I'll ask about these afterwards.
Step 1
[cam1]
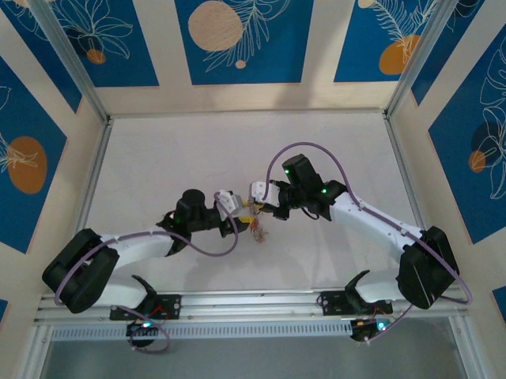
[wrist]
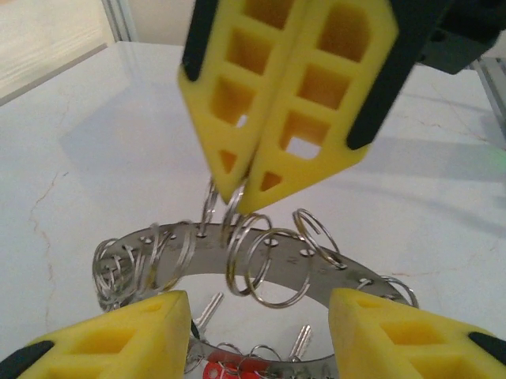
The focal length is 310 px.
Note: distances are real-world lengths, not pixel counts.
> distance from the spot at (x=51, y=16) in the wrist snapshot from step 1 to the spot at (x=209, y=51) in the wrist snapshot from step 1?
67.7 cm
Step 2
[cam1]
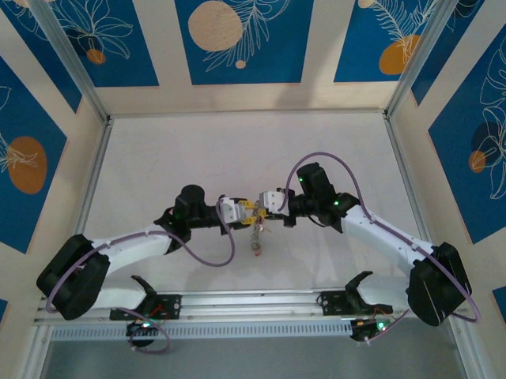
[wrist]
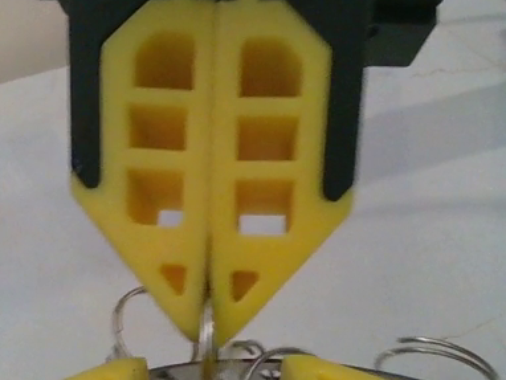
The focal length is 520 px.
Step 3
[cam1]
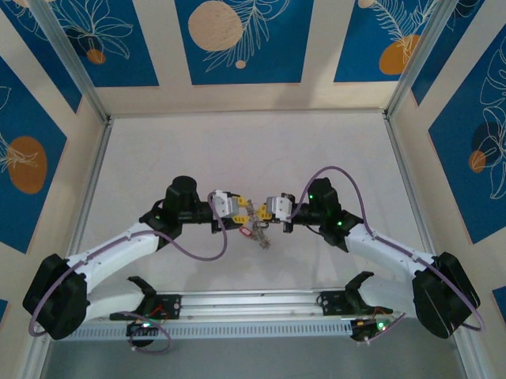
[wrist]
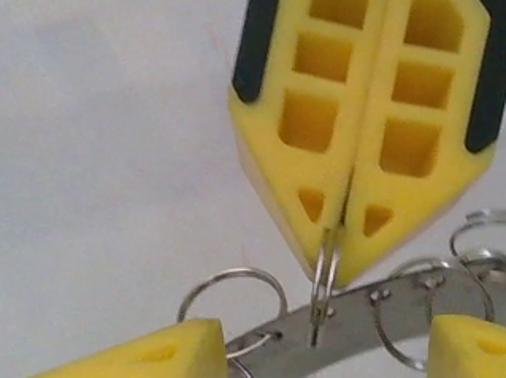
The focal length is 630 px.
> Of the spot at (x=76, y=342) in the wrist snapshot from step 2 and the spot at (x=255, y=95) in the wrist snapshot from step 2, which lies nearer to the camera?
The spot at (x=255, y=95) in the wrist snapshot from step 2
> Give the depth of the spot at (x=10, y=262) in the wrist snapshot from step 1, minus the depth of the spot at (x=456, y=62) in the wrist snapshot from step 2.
-16.3 cm
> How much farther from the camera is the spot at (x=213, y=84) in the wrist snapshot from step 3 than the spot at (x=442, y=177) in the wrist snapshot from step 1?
14.5 cm
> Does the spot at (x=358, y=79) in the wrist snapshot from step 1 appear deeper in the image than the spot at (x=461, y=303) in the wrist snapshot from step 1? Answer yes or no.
No
